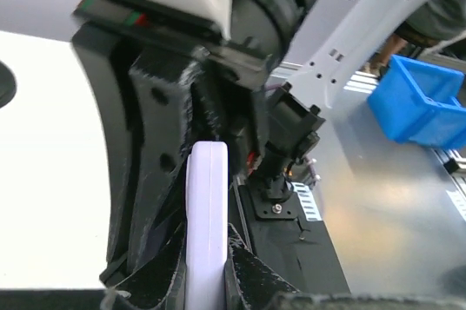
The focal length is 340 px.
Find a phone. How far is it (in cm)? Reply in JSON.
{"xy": [207, 230], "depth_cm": 10.1}
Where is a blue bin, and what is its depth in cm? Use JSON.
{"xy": [425, 107], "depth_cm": 64.2}
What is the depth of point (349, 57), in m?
0.395
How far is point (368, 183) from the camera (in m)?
0.625
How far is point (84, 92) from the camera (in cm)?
53.2
